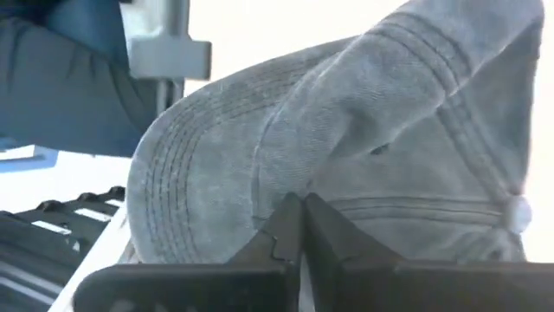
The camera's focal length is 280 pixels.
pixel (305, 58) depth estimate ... 11.2 centimetres.
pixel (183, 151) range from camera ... 11.0 centimetres.
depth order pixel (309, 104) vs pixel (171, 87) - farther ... Pixel (171, 87).
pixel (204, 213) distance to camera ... 10.8 centimetres.
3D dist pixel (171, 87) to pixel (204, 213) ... 11.9 centimetres.
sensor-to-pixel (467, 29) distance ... 9.7 centimetres.
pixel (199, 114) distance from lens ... 11.2 centimetres.
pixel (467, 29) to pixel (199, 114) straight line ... 10.3 centimetres.
